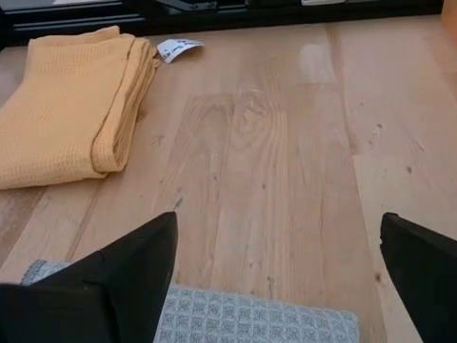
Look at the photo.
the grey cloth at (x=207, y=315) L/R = Left
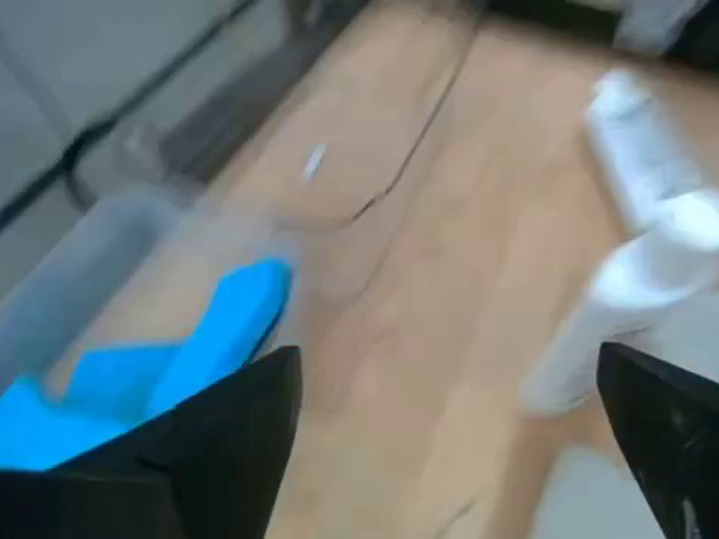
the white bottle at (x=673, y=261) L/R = Right
